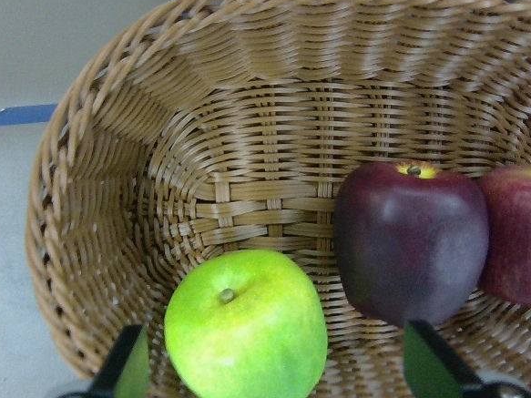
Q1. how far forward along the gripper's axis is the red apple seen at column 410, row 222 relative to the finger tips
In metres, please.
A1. That'd be 0.050 metres.

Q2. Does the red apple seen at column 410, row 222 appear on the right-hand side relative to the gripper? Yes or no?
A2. yes

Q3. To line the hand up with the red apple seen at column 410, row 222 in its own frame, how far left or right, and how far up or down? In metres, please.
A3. The gripper should go 0.070 metres to the right and 0.031 metres up.

